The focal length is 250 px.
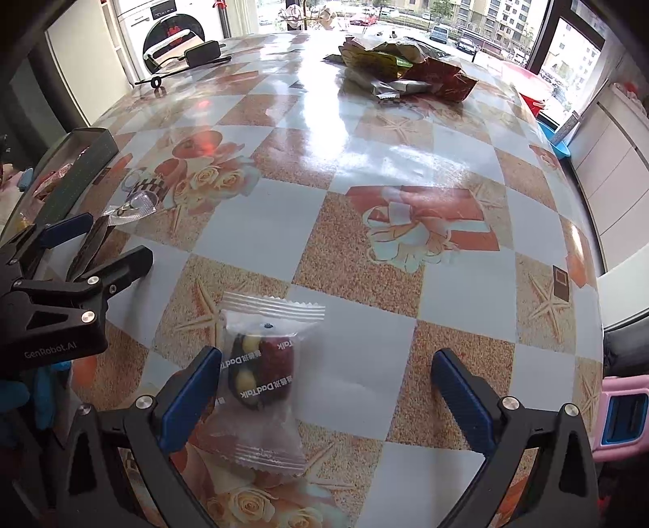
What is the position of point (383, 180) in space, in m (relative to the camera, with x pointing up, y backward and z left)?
(0.064, -0.154, -0.037)

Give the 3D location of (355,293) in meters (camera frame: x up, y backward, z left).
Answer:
(-0.008, -0.125, -0.014)

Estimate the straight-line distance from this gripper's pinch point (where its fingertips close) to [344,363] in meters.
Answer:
0.019

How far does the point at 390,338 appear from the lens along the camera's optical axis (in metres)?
0.116

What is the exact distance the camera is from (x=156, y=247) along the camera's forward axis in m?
0.136

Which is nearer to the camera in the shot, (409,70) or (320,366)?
(320,366)

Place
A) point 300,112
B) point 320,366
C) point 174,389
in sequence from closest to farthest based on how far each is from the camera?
point 174,389 < point 320,366 < point 300,112

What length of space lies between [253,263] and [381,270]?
0.069m

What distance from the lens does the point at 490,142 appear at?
0.183m

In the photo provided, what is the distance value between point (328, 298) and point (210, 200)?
10.3 centimetres

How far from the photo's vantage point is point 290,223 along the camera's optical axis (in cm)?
14.0

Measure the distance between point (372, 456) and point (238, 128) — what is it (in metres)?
0.252

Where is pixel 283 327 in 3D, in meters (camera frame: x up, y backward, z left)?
(-0.021, -0.103, 0.018)

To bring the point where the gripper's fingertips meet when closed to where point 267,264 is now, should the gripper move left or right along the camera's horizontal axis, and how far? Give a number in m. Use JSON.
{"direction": "left", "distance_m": 0.033}

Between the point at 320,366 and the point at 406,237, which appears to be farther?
the point at 406,237

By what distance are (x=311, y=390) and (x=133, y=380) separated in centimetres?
10.5

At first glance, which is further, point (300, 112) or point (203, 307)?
point (300, 112)

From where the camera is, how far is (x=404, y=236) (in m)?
0.137

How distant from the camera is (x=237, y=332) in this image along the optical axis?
0.324 feet

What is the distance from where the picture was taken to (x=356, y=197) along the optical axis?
14.8cm

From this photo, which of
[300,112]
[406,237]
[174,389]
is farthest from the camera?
[300,112]

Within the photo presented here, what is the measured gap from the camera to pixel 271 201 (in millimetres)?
147

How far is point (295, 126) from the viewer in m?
0.180

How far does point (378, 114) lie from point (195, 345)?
0.752 feet

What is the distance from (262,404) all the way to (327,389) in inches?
1.25

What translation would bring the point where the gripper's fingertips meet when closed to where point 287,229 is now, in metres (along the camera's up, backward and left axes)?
(0.064, -0.010, 0.024)

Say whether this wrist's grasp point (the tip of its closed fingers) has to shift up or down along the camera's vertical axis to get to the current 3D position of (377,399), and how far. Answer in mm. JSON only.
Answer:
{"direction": "down", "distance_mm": 20}
